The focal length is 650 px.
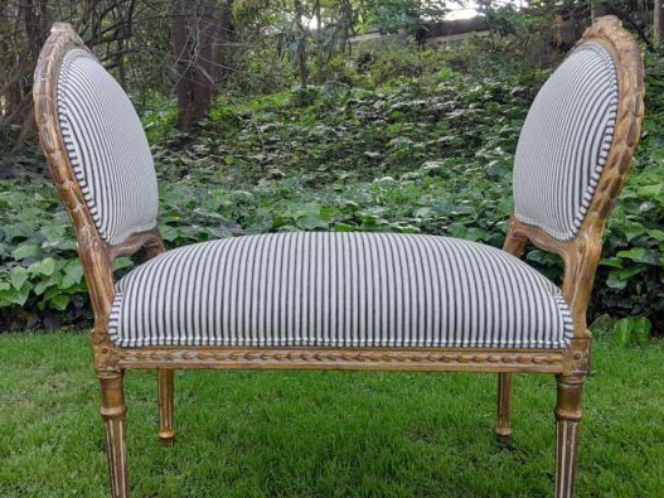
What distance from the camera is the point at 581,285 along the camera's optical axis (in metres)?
1.12

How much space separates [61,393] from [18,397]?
13 cm

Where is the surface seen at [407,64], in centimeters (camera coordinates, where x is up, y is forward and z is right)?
(198, 704, 81)

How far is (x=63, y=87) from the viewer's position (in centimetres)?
111

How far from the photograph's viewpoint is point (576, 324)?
3.59 ft

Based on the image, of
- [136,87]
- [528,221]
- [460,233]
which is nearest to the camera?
[528,221]

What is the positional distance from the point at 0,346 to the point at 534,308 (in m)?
1.97

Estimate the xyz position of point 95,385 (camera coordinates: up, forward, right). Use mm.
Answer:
(-423, 2000, -737)

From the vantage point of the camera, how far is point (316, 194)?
11.5 ft

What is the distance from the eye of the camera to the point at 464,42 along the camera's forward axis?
637 cm

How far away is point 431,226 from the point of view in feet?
9.20

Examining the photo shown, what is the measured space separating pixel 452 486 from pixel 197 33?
3091mm

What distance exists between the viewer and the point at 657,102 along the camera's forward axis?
4469mm

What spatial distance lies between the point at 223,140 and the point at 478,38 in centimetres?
223

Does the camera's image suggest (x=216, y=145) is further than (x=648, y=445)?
Yes

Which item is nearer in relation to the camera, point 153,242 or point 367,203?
point 153,242

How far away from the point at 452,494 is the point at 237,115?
4.63 metres

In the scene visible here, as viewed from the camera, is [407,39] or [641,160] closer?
[641,160]

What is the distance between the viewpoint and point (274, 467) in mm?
1512

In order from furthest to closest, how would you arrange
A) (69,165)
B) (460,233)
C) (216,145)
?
(216,145), (460,233), (69,165)

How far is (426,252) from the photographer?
47.0 inches

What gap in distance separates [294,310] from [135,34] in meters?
3.41

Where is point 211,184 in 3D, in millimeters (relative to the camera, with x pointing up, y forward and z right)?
(383, 3871, -723)
